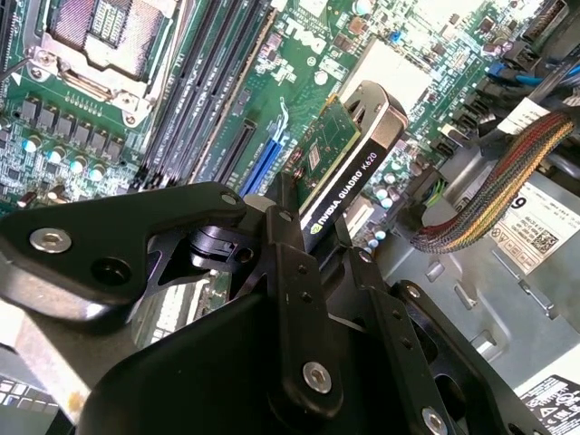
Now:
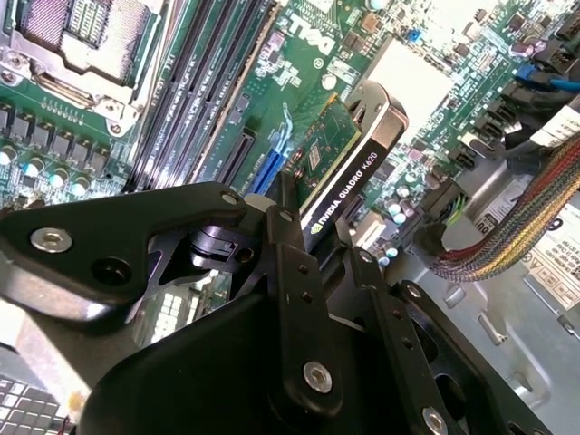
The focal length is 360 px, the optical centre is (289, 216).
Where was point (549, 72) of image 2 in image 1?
[517, 69]
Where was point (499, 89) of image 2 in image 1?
[474, 84]
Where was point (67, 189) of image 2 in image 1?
[85, 176]
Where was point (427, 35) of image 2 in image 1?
[407, 37]
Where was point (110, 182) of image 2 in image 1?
[124, 169]
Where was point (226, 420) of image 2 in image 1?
on the gripper
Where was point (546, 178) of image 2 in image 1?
[508, 160]
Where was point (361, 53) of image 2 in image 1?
[349, 52]
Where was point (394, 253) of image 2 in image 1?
[382, 235]
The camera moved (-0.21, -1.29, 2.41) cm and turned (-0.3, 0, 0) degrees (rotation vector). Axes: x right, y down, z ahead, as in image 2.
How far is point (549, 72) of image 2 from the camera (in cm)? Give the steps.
Same point in image 1: (517, 69)
Lens distortion: small
With the camera's turn undone = (517, 69) rotated by (0.3, 0, 0) degrees = (517, 67)
Disparity in x = 517 - 549 = -32 px
Pixels from centre = 517 - 289 = 228 px
Depth = (focal length * move right - pixels from centre * move ahead) / disparity = (360 * (-0.21) - 228 * 2.41) / (-32) = (-75.6 - 549.48) / (-32) = -625.08 / (-32) = 19.5 cm
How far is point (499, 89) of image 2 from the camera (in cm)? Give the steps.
Same point in image 1: (474, 84)
Lens distortion: small
With the camera's turn undone = (474, 84) rotated by (0.3, 0, 0) degrees = (474, 82)
Disparity in x = 474 - 499 = -25 px
Pixels from centre = 474 - 289 = 185 px
Depth = (focal length * move right - pixels from centre * move ahead) / disparity = (360 * (-0.21) - 185 * 2.41) / (-25) = (-75.6 - 445.85) / (-25) = -521.45 / (-25) = 20.9 cm
